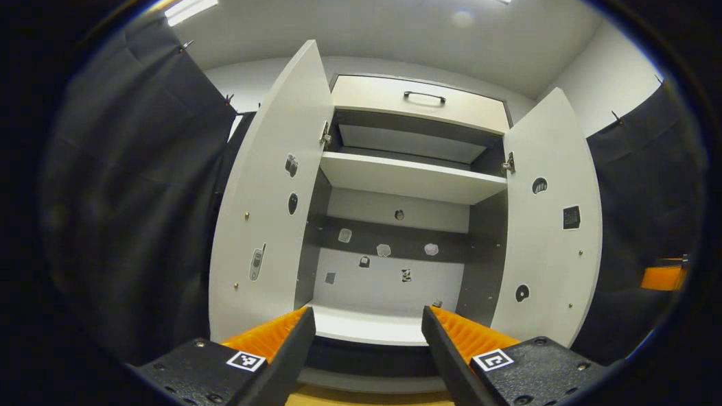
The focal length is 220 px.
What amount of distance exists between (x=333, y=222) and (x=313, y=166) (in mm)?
130

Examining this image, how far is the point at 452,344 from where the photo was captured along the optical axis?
0.082m

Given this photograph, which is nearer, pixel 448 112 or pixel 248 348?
pixel 248 348

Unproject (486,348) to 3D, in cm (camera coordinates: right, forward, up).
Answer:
(5.9, 6.9, -7.9)

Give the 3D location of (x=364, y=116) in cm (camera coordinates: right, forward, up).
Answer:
(0.3, 23.0, 11.1)

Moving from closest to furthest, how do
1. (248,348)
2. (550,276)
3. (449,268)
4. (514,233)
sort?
(248,348), (550,276), (514,233), (449,268)

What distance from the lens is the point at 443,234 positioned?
0.294 m

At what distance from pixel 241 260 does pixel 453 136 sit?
0.833 ft

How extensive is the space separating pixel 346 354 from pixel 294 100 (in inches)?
11.48

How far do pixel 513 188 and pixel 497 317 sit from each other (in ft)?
0.471

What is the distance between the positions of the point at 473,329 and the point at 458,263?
214mm

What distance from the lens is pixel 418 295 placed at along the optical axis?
0.283 m

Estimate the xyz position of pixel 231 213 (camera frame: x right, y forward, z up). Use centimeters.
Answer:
(-6.1, 9.0, -0.6)

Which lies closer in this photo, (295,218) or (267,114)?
(267,114)

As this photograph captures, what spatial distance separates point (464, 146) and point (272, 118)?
0.241 meters

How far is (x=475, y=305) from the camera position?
21.3 centimetres

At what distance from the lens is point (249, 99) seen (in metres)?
0.717

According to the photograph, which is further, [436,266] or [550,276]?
[436,266]

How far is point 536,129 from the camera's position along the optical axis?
0.136 metres

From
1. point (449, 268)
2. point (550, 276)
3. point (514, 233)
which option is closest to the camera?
point (550, 276)

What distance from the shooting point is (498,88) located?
1.910 feet

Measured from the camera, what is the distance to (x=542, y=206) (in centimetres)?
12.9

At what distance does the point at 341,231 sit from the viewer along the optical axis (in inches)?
12.06
